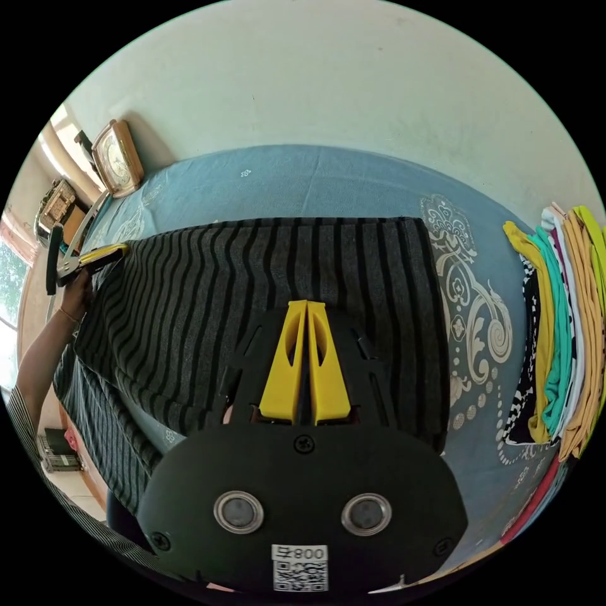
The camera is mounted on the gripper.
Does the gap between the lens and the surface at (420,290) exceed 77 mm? Yes.
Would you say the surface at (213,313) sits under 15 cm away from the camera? No.
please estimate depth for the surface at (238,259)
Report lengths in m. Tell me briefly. The depth of the surface at (238,259) is 0.214 m.
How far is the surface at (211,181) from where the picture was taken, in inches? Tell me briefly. The surface at (211,181) is at a depth of 12.1 in.
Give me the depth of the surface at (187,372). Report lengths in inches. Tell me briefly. Relative to the camera, the surface at (187,372) sits at a depth of 7.2 in.
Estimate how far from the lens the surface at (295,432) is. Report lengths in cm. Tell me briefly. From where the picture was taken, the surface at (295,432) is about 4.8 cm away.
